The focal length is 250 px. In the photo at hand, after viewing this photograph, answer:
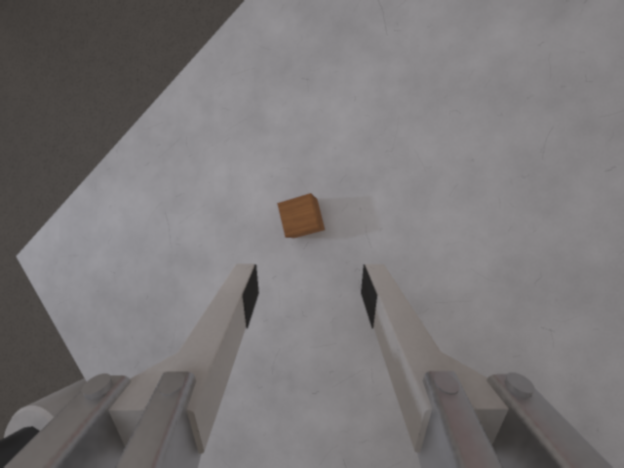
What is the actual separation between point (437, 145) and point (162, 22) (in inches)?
55.08

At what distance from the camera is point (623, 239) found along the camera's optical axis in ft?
0.584

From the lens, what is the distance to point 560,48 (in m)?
0.191

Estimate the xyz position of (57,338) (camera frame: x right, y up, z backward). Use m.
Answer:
(-1.154, -0.474, -1.123)

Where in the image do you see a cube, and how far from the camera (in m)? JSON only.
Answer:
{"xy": [300, 215], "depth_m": 0.200}

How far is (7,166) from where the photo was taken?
1232mm

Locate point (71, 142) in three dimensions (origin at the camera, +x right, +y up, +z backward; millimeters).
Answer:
(-1109, 421, -1146)

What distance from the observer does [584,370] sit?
18.0 cm

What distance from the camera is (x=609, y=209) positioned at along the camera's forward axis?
180 millimetres

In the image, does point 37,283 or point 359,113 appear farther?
point 37,283

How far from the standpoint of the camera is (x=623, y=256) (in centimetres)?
17.8

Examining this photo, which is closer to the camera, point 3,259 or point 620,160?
point 620,160

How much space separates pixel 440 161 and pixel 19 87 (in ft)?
6.519

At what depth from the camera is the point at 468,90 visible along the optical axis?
204mm

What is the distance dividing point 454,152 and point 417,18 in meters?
0.123

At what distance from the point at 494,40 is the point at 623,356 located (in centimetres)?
25.5

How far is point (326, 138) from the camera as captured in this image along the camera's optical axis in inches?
8.98

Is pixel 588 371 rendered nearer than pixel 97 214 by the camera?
Yes
